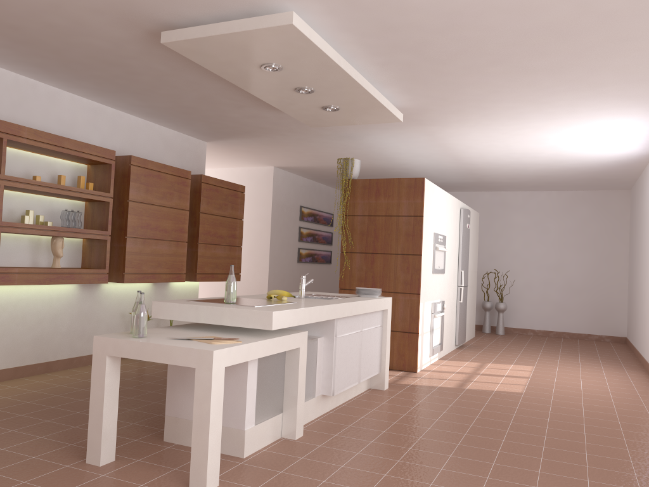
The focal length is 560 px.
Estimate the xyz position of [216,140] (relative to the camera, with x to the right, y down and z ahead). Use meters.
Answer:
(-1.31, -1.25, 6.81)

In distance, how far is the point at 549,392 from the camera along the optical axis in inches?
199

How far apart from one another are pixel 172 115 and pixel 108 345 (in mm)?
3411

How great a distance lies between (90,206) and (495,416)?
153 inches

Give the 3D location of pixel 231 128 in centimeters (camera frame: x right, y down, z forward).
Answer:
(-102, -126, 615)

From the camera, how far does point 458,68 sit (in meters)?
4.00

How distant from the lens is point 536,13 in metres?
3.10

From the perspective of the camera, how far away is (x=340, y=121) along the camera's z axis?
5086 mm

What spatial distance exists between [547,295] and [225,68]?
25.1 feet

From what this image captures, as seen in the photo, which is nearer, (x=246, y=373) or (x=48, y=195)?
(x=246, y=373)

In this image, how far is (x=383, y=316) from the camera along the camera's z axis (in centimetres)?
488

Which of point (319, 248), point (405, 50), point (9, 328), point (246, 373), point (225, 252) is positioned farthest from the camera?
point (319, 248)

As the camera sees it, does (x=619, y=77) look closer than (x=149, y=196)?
Yes

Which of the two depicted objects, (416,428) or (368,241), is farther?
(368,241)

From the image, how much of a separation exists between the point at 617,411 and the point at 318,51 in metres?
3.61

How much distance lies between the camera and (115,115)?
219 inches

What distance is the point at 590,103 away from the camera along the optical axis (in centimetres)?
466

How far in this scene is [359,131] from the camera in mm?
6027

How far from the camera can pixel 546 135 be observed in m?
5.82

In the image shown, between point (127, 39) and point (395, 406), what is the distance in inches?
128

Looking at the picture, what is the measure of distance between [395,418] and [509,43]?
2608 millimetres

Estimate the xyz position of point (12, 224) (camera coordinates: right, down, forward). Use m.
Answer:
(-2.31, -0.14, 4.18)

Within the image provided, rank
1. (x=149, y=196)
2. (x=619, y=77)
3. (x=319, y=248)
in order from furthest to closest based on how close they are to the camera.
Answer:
1. (x=319, y=248)
2. (x=149, y=196)
3. (x=619, y=77)
